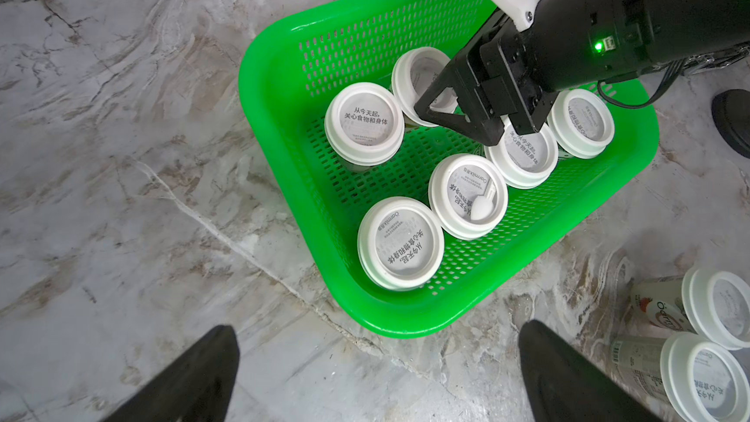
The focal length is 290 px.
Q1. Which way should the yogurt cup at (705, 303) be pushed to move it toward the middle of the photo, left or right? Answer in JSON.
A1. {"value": "left"}

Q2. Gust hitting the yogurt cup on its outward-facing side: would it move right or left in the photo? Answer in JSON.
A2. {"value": "left"}

